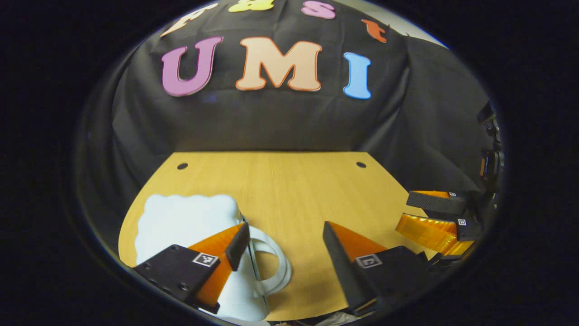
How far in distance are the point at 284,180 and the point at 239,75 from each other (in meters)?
0.501

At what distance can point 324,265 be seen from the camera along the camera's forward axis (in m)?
0.252

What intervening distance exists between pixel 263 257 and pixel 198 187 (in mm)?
351

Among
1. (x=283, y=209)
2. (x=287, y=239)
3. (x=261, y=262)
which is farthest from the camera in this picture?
(x=283, y=209)

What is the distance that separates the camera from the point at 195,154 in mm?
620

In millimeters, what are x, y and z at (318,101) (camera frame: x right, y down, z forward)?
(131, -326, 575)

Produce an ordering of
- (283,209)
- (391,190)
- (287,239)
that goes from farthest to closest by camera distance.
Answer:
(391,190) → (283,209) → (287,239)

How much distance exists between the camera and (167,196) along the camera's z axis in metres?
0.367

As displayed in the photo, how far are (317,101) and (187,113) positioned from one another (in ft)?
1.917

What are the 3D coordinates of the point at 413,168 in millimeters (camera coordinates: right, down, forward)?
(839, 17, 707)

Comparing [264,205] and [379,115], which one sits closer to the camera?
[264,205]

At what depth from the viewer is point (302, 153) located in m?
0.708

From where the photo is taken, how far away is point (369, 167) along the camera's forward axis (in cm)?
64.6

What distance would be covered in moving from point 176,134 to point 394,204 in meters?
1.016

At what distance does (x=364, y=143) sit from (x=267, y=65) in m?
0.697

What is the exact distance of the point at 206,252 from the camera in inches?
2.81

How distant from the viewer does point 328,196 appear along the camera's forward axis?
463 millimetres

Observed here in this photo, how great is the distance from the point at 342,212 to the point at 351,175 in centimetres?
23.4

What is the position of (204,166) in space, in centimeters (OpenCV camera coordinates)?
(-36.1, 0.0, 54.5)

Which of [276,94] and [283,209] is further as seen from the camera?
[276,94]

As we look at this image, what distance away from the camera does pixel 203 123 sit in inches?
21.18

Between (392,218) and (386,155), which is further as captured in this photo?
(386,155)

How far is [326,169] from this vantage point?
0.602 meters
